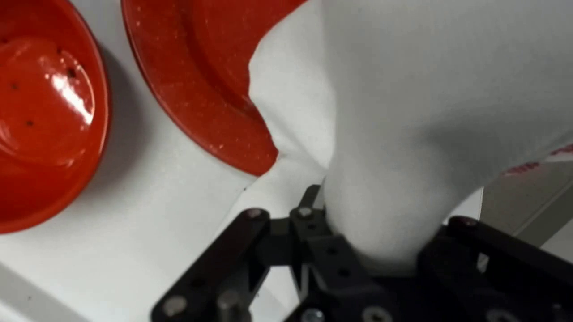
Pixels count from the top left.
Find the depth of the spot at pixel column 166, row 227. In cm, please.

~25.9 cm

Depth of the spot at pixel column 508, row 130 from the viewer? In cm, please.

~8.6 cm

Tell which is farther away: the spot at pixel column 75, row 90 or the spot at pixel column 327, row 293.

the spot at pixel column 75, row 90

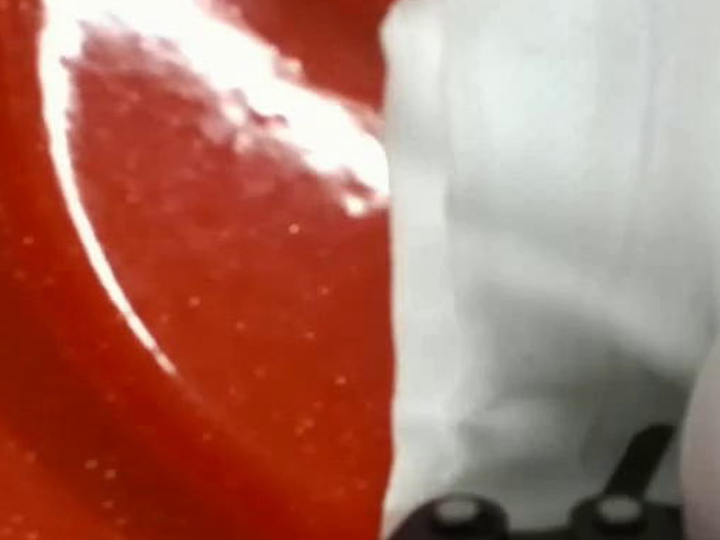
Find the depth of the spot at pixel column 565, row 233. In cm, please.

~14.2 cm

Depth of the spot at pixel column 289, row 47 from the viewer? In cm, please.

~16.7 cm

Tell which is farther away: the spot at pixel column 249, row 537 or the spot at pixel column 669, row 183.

the spot at pixel column 249, row 537

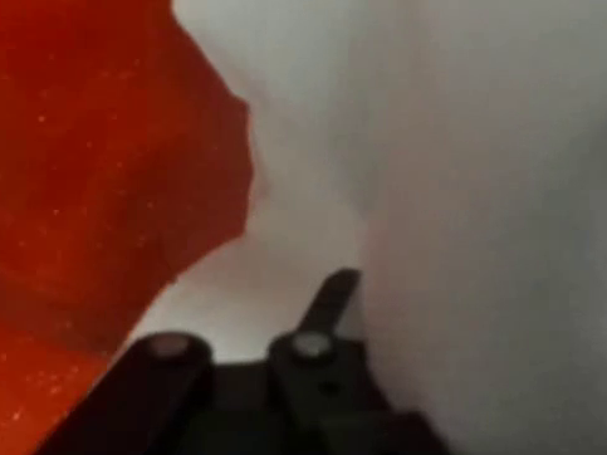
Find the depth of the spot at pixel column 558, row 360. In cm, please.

~10.6 cm

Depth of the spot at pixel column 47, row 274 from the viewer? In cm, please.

~24.2 cm

